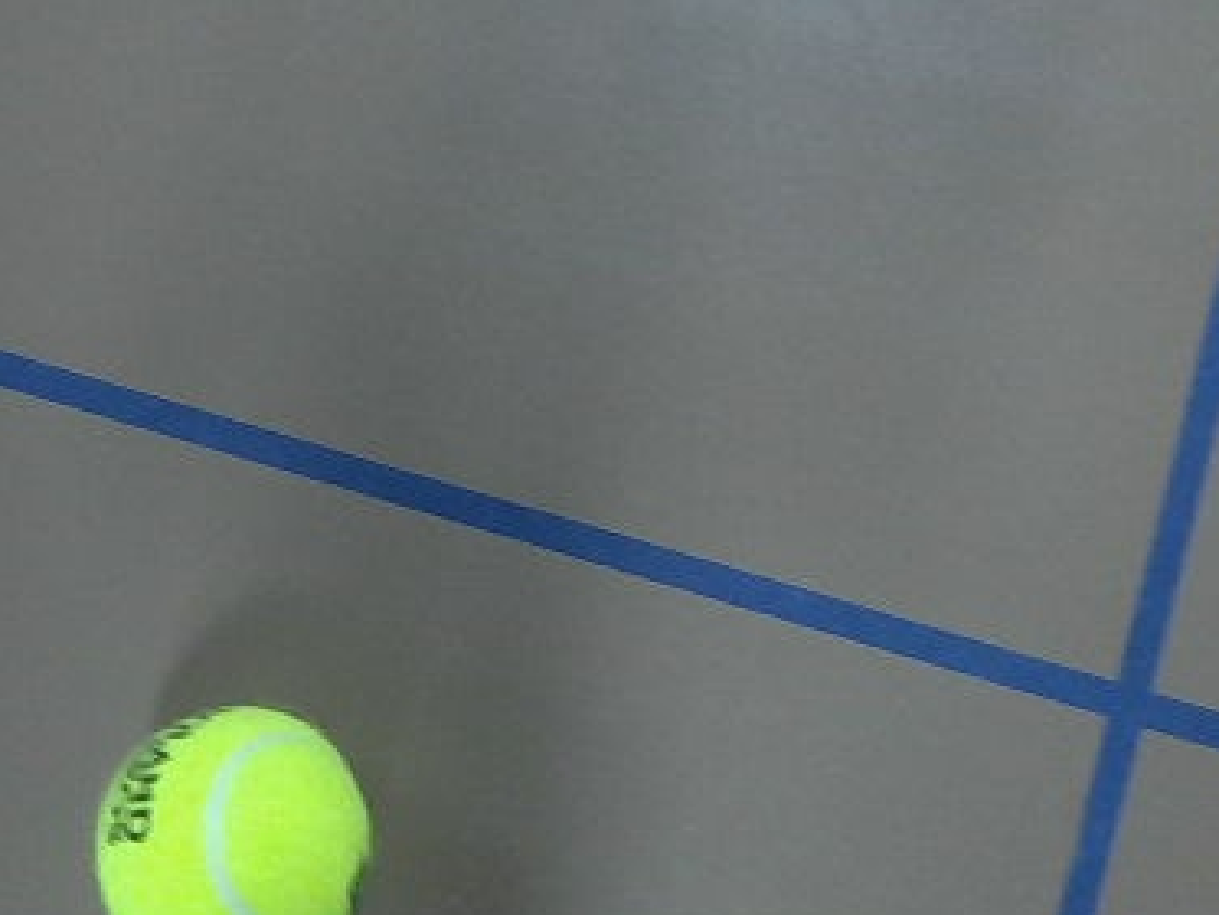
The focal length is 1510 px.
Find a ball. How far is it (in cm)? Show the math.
Location: (233, 818)
Edges: (96, 846), (370, 846)
Size in pixels = 370 - 96 = 274 px
Actual size ≈ 6.7 cm
Distance = focal length × actual size / size in pixels = 1510 × 6.7 / 274 = 36.9 cm
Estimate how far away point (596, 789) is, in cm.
42.2
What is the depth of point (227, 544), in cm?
43.1
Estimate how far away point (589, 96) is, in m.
0.439
